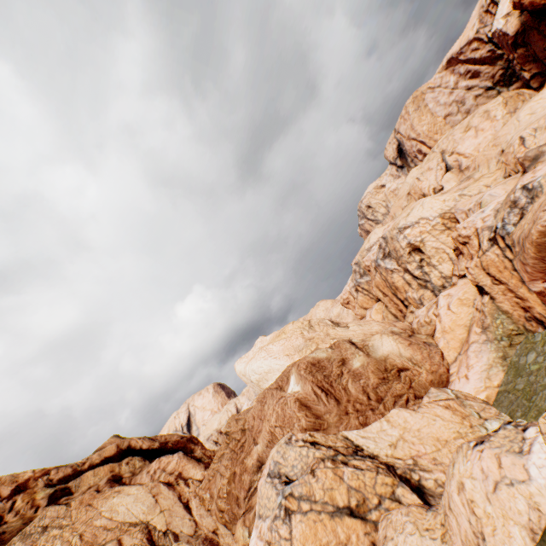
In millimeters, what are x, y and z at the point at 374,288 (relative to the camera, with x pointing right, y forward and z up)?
(20061, 53719, -3106)

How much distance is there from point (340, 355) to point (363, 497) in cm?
1171

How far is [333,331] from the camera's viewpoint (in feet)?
116

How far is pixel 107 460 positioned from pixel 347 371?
86.9ft

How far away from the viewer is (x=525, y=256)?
604cm

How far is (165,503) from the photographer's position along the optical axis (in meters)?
22.0

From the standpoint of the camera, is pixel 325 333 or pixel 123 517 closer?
pixel 123 517

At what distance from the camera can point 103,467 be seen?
27.2 metres

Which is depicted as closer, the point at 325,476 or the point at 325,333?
the point at 325,476

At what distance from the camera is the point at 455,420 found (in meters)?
19.5

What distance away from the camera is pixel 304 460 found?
59.6ft

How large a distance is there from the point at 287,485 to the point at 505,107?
57.1 m

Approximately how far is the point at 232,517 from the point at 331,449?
33.7 ft

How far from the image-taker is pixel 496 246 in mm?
20984

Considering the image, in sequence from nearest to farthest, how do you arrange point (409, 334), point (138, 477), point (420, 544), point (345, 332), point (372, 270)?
point (420, 544) < point (138, 477) < point (409, 334) < point (345, 332) < point (372, 270)

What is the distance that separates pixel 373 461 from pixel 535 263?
17.3m

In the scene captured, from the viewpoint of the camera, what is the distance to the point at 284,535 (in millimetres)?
14836

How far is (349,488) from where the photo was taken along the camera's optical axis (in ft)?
52.9

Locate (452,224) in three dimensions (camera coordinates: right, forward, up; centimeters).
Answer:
(2440, 3709, 655)

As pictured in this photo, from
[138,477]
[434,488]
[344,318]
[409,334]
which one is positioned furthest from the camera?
[344,318]

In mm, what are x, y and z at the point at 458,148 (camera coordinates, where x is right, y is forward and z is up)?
(32455, 47750, 21861)

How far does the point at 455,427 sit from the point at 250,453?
50.2 ft

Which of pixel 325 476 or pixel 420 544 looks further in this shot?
pixel 325 476
